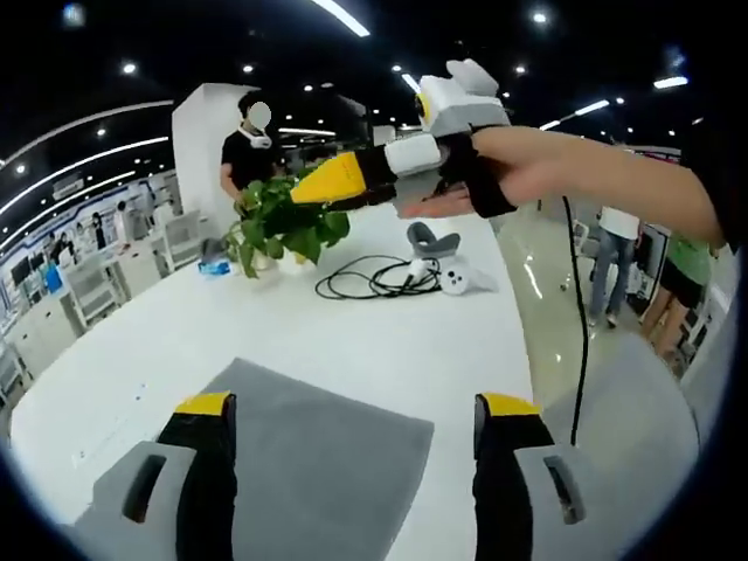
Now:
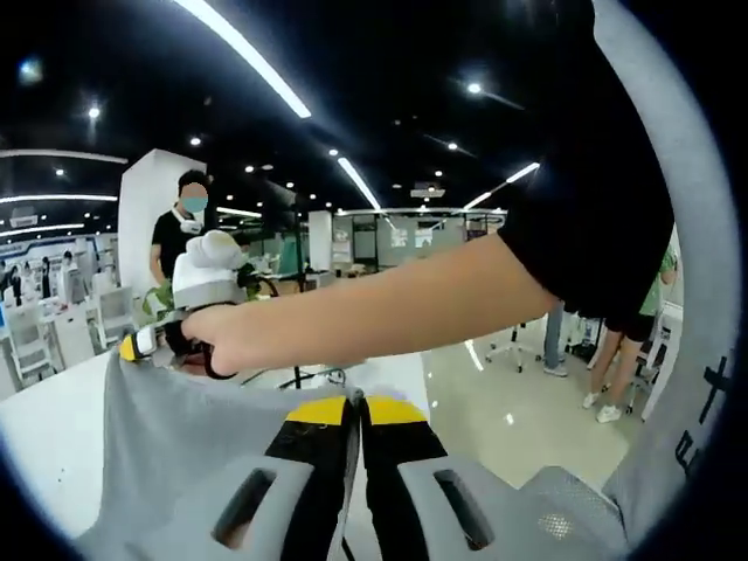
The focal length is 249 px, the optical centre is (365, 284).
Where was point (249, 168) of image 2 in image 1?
[308, 87]
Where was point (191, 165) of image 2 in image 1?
[247, 89]
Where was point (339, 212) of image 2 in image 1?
[403, 126]
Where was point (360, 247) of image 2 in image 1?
hidden
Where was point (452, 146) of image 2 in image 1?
[520, 69]
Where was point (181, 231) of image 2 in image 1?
[252, 148]
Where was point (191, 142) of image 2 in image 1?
[243, 69]
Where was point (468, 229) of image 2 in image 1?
hidden
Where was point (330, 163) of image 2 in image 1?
[394, 77]
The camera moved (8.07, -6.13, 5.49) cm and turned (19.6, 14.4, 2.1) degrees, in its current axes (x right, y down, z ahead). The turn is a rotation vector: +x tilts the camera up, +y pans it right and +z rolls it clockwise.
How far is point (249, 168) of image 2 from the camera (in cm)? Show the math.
In image 1: (308, 87)
Lens distortion: too large to triangulate
Depth by eye ≈ 386.4 cm
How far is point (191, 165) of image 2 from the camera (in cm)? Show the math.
In image 1: (247, 89)
Lens distortion: too large to triangulate
Depth by eye ≈ 266.3 cm
